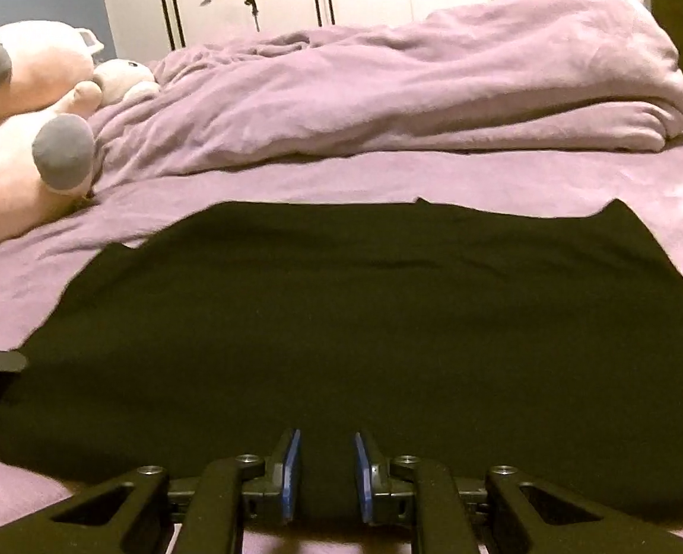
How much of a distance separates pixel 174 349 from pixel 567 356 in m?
0.195

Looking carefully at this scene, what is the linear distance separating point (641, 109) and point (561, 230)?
38.7 centimetres

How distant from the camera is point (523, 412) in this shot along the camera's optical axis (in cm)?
16.2

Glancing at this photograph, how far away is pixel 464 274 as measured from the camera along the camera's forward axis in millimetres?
256

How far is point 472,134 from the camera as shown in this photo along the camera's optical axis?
0.513 meters

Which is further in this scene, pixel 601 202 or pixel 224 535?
pixel 601 202

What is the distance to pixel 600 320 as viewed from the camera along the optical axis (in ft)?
0.679

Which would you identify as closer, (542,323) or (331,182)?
(542,323)

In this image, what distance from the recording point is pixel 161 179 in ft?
1.992

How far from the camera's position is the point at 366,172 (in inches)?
19.06

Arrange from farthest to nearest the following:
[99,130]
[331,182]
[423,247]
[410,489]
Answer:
[99,130] > [331,182] > [423,247] > [410,489]

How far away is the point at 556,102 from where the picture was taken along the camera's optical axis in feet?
1.617

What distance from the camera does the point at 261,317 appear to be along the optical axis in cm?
22.2

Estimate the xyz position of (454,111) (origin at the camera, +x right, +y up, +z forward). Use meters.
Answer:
(0.139, 0.207, 0.510)

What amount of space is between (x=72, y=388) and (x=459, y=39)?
70.3 centimetres

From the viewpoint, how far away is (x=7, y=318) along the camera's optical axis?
332 mm

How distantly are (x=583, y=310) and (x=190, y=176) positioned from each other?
54.1 cm

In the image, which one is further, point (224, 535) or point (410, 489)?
point (410, 489)

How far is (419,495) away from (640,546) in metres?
0.044

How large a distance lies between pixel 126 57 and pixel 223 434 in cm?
261.3

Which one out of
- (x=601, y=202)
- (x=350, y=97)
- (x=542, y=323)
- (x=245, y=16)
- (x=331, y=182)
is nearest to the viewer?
(x=542, y=323)

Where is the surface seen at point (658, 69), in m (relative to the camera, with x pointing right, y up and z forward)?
(0.456, 0.319, 0.464)

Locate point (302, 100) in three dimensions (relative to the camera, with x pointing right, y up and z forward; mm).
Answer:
(-52, 251, 588)
